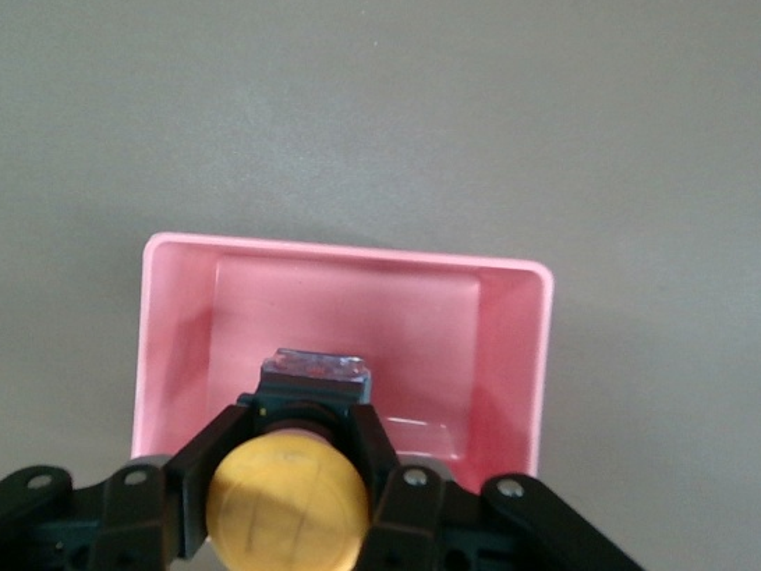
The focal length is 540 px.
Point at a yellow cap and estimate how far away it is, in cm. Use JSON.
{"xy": [286, 497], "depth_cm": 11.7}
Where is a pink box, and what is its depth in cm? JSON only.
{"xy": [448, 330], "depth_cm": 25.2}
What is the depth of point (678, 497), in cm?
25.1
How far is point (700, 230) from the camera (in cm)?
25.1
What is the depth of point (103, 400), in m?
0.259
